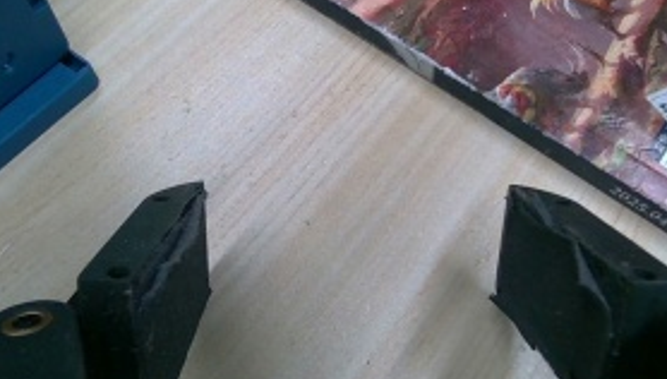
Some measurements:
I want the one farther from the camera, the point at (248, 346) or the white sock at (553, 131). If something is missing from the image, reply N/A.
N/A
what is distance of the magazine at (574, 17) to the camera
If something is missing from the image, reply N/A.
Its depth is about 14.1 cm.
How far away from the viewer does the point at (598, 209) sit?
Maybe 12.4 cm.
